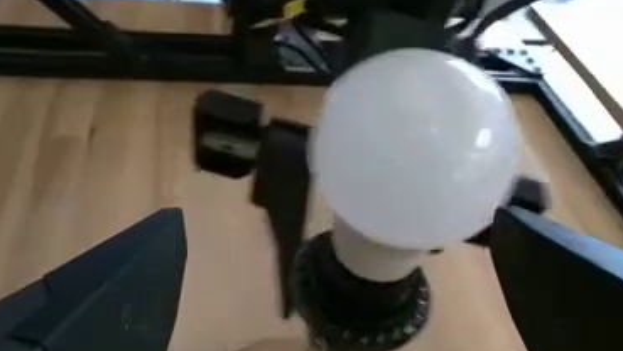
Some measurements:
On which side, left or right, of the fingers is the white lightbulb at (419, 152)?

My answer: right.

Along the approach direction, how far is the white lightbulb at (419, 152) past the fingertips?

The white lightbulb at (419, 152): 0.045 metres.

